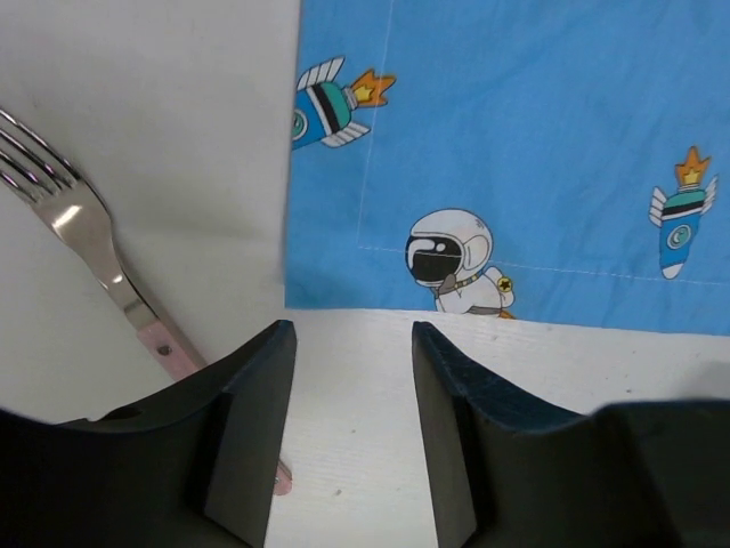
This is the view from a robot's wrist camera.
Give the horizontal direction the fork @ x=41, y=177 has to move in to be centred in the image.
right
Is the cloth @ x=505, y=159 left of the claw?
No
